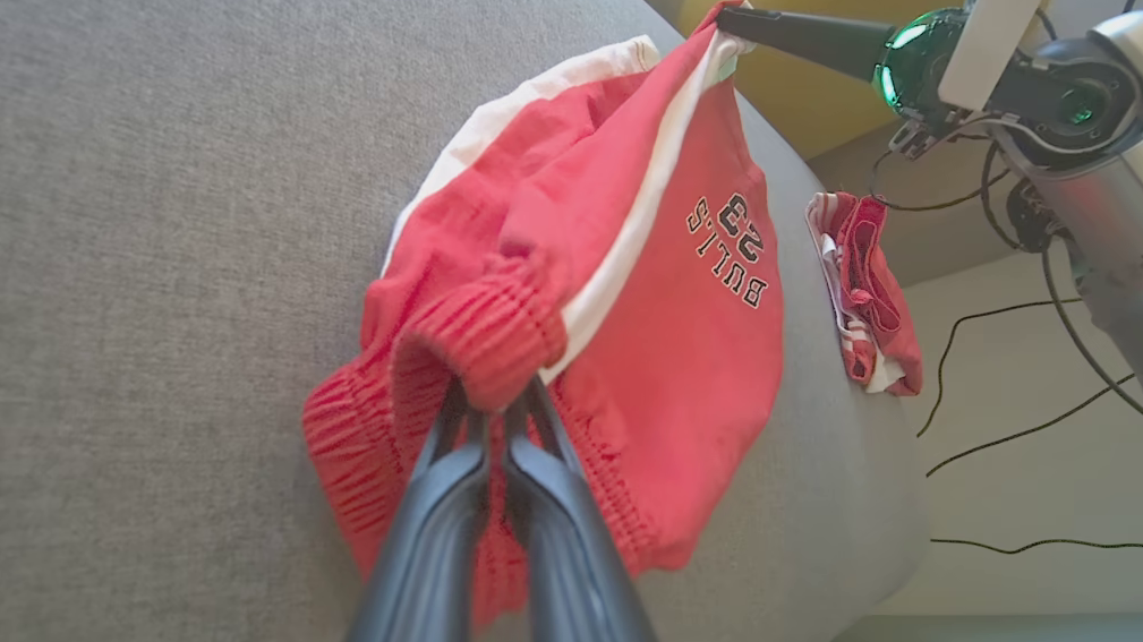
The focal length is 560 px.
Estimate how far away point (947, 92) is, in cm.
22.6
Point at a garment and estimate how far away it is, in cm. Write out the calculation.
Position in the image: (863, 308)
Edges: (841, 191), (889, 393)
Size in pixels = sqrt((889 - 841)^2 + (393 - 191)^2) = 208 px
True size ≈ 18.5 cm
Depth = focal length * true size / size in pixels = 560 * 18.5 / 208 = 49.8 cm
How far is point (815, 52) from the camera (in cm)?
26.3
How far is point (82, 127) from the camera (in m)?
0.117
